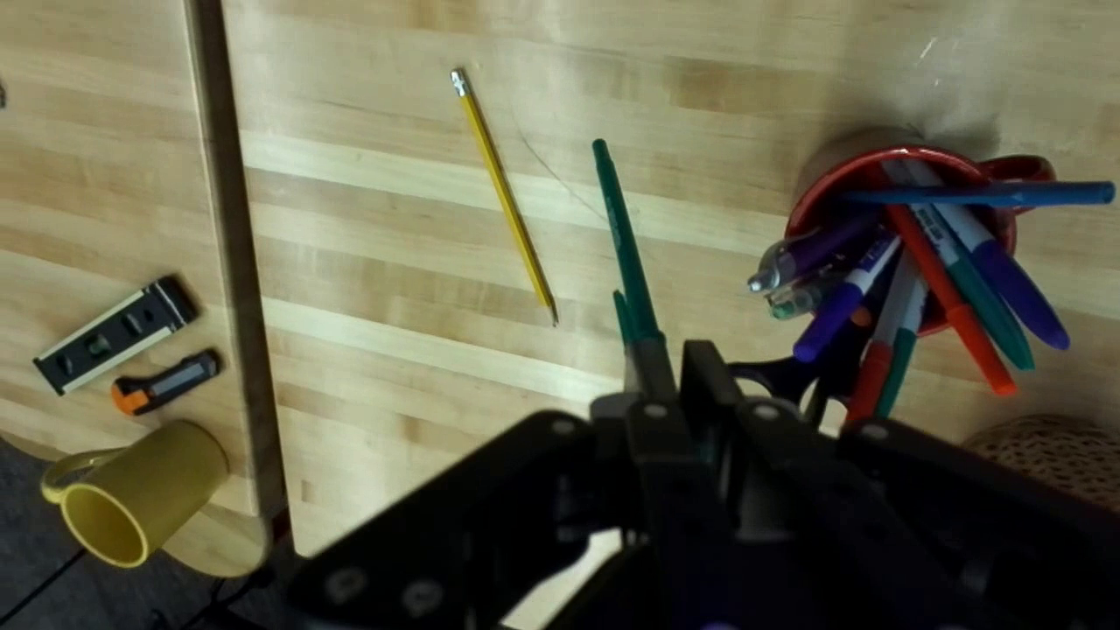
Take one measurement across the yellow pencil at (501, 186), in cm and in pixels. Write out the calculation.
True size ~ 17.6 cm
Edge pixels: (455, 69), (556, 324)
Size in pixels = sqrt((556 - 455)**2 + (324 - 69)**2) = 274 px
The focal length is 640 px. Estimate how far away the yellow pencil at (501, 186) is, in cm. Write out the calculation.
Distance = focal length * true size / size in pixels = 640 * 17.6 / 274 = 41.1 cm
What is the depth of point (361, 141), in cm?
43.5
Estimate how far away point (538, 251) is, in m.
0.430
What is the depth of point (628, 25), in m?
0.355
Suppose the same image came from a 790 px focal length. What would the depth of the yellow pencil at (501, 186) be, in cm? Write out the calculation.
Distance = focal length * true size / size in pixels = 790 * 17.6 / 274 = 50.7 cm
